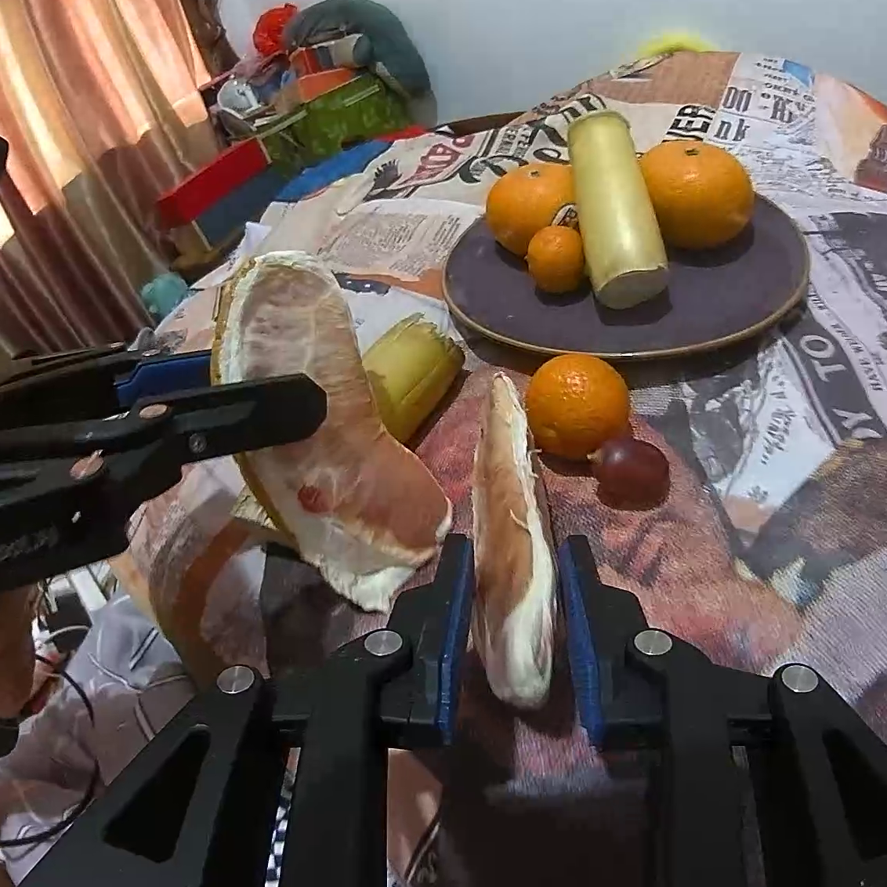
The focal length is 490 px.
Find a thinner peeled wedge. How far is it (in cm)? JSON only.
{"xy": [514, 534], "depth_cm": 11.2}
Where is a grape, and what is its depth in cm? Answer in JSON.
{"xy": [631, 468], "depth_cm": 14.8}
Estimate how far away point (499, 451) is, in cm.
13.1
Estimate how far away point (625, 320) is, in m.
0.214
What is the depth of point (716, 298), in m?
0.208
